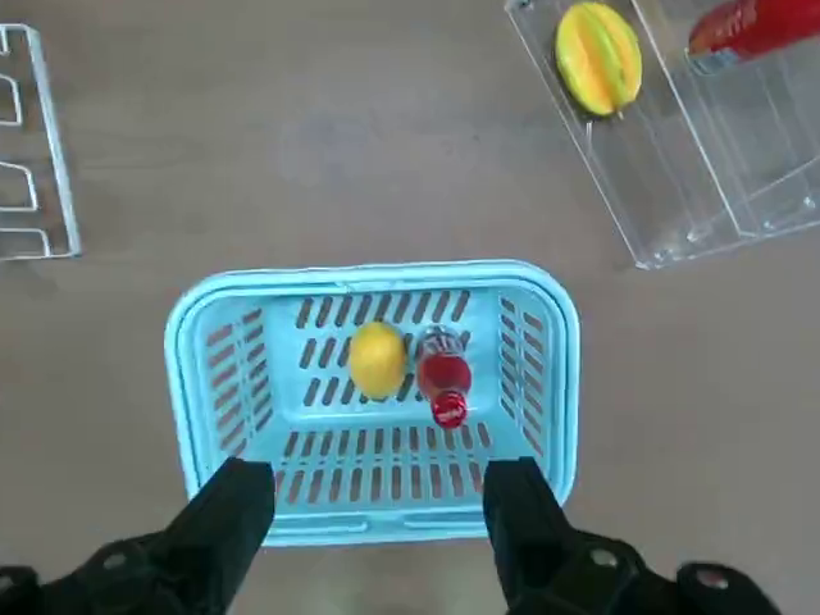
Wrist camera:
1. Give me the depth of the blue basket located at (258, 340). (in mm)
It's about 525 mm away.
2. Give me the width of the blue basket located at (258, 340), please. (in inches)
Maybe 12.6 in.
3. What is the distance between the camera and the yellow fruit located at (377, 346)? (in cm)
I'd say 51.2 cm.
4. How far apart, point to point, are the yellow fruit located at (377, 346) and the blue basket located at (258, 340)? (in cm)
I get 12.8 cm.
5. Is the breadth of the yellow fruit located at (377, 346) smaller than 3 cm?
no
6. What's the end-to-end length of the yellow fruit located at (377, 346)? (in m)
It comes to about 0.082 m.
